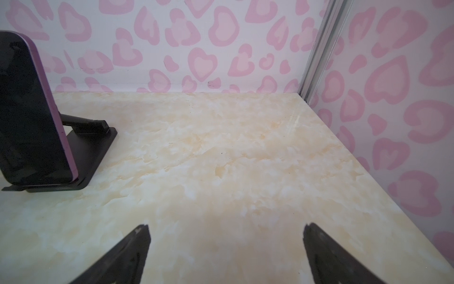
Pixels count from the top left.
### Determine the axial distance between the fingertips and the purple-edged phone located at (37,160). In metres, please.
0.090

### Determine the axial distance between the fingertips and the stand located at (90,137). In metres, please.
0.177

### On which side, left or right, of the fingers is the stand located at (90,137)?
left

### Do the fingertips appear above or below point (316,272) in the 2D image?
above

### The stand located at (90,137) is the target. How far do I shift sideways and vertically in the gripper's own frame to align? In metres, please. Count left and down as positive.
[+0.219, +0.023]

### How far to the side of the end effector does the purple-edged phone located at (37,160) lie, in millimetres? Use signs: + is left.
+208

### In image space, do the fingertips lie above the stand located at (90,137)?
no

